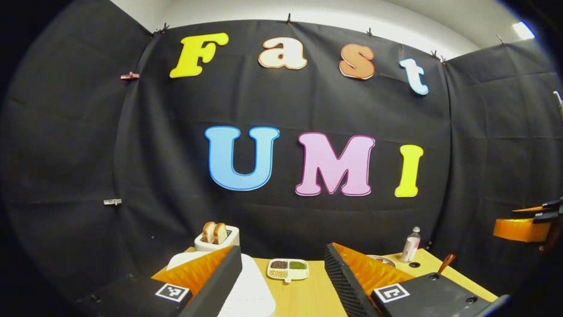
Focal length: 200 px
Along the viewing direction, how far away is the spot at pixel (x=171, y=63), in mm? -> 786
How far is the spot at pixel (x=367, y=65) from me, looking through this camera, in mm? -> 794
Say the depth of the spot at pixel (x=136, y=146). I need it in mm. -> 762
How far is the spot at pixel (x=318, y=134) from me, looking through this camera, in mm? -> 791
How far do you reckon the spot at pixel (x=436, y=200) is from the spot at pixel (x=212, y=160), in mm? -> 1154
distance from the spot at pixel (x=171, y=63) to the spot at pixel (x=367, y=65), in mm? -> 1010
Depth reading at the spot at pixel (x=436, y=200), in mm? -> 770
